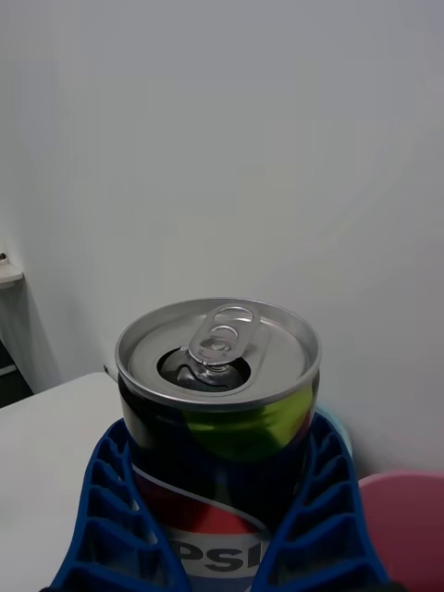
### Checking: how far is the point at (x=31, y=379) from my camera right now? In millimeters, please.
2124

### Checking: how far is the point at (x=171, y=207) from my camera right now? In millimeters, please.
482

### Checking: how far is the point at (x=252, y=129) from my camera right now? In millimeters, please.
338

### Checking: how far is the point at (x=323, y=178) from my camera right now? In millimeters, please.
295

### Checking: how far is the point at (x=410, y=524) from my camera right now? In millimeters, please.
268

